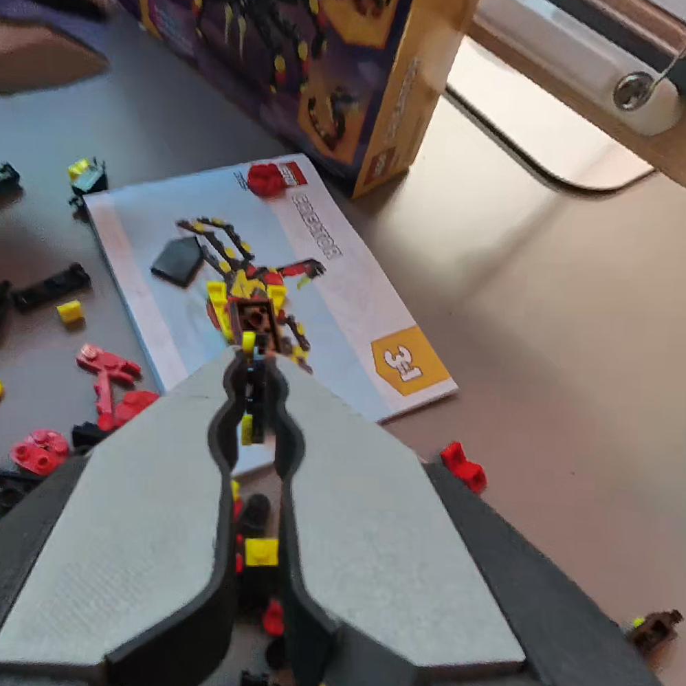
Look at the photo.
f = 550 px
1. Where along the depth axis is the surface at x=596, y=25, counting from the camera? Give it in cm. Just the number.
23.3
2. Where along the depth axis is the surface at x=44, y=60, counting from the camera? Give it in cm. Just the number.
18.0
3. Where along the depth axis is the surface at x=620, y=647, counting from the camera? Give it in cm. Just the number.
6.8
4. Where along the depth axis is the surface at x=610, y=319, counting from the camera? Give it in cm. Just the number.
26.2
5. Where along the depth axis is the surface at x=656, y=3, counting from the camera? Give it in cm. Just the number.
22.8
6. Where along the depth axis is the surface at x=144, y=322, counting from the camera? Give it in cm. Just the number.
20.2
